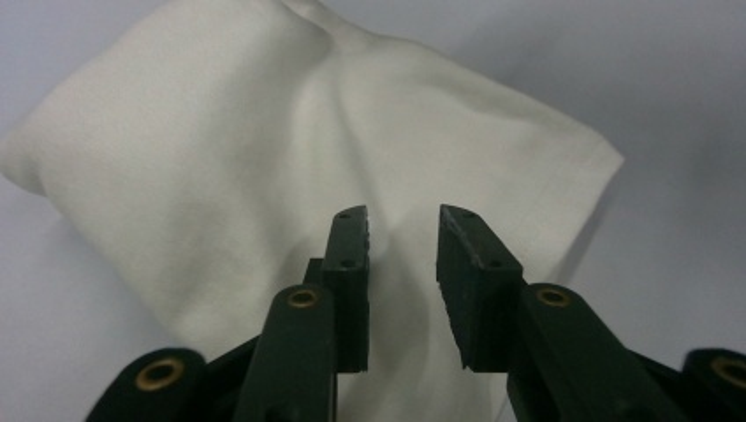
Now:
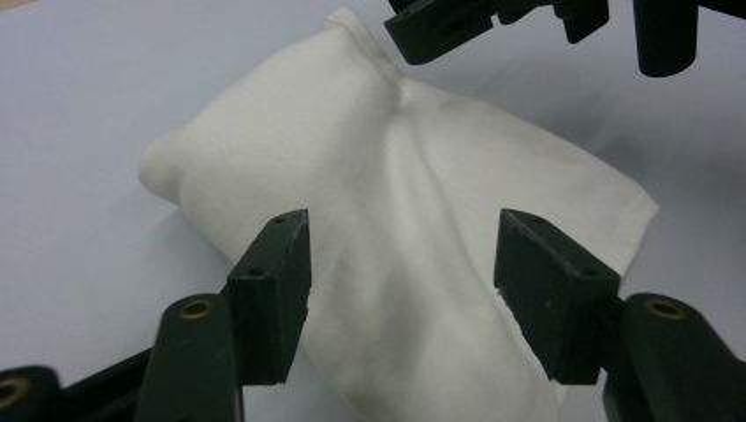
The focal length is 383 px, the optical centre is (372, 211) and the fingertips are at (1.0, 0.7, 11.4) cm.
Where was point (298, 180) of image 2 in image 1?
[164, 160]
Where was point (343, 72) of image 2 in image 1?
[231, 24]
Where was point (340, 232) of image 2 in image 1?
[220, 218]
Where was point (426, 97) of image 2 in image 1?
[352, 42]
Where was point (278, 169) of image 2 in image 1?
[143, 150]
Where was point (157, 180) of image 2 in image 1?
[18, 173]
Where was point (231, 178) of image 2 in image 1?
[89, 165]
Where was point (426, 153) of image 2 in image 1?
[346, 113]
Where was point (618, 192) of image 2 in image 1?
[573, 147]
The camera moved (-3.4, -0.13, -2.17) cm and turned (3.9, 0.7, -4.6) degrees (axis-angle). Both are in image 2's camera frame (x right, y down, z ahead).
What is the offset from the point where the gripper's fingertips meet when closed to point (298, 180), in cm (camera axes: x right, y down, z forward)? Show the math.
Match in image 1: (164, 160)
Lens distortion: small
With the camera's turn undone = (164, 160) rotated by (-3.9, -0.7, 4.6) degrees = (163, 169)
Parallax in x = 163 - 298 = -135 px
Pixels from centre = 163 - 372 = -209 px
Depth = (focal length × move right - pixels from centre × move ahead) / parallax = (383 × (-3.4) - (-209) × (-2.17)) / (-135) = (-1302.2 - 453.53) / (-135) = -1755.73 / (-135) = 13.0 cm
Right of the camera = (x - centre x) × depth / focal length = (298 - 372) × 13.0 / 383 = -2.5 cm
Down from the camera = (y - centre y) × depth / focal length = (180 - 211) × 13.0 / 383 = -1.1 cm
From the fingertips = (right, down, depth) - fingertips = (-2.5, -1.1, 13.0) - (1.0, 0.7, 11.4) = (-3.5, -1.8, 1.6) cm
Between the fingers? no
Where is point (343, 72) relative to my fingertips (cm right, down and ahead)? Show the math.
Match in image 1: (231, 24)
Lens distortion: small
With the camera's turn undone = (231, 24) rotated by (-3.9, -0.7, 4.6) degrees = (244, 44)
Parallax in x = 244 - 343 = -99 px
Pixels from centre = 244 - 372 = -128 px
Depth = (focal length × move right - pixels from centre × move ahead) / parallax = (383 × (-3.4) - (-128) × (-2.17)) / (-99) = (-1302.2 - 277.76) / (-99) = -1579.96 / (-99) = 16.0 cm
Right of the camera = (x - centre x) × depth / focal length = (343 - 372) × 16.0 / 383 = -1.2 cm
Down from the camera = (y - centre y) × depth / focal length = (72 - 211) × 16.0 / 383 = -5.8 cm
From the fingertips = (right, down, depth) - fingertips = (-1.2, -5.8, 16.0) - (1.0, 0.7, 11.4) = (-2.2, -6.5, 4.6) cm
Between the fingers? no
